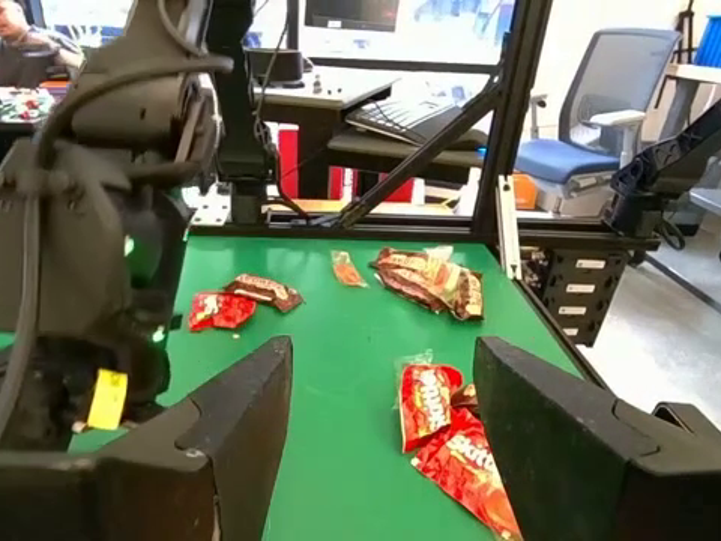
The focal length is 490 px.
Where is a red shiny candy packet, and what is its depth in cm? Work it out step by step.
Position in the image: (430, 382)
Opposite edges: (431, 364), (431, 436)
Apparent span = 436 - 364 = 72 px
Real span ≈ 6.1 cm
Distance from the camera = focal length · real span / apparent span = 490 · 6.1 / 72 = 41.5 cm
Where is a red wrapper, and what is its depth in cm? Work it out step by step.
Position in the image: (223, 310)
Opposite edges: (191, 312), (253, 312)
Apparent span = 253 - 191 = 62 px
Real span ≈ 6.6 cm
Distance from the camera = focal length · real span / apparent span = 490 · 6.6 / 62 = 52.2 cm
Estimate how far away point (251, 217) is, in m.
0.724
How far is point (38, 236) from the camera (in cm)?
19.6
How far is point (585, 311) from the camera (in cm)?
78.2
